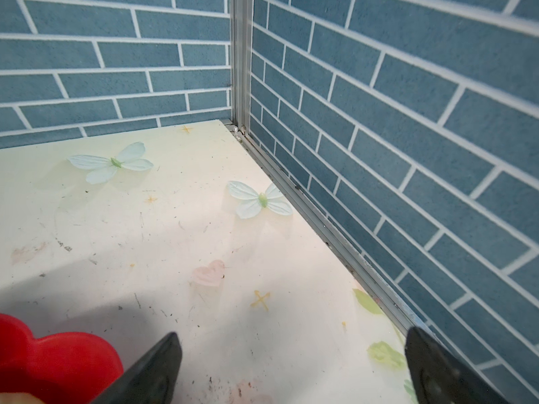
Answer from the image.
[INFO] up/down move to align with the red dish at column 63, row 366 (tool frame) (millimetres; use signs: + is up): -78
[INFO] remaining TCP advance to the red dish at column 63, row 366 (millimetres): 38
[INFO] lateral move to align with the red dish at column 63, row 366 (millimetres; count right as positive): -161
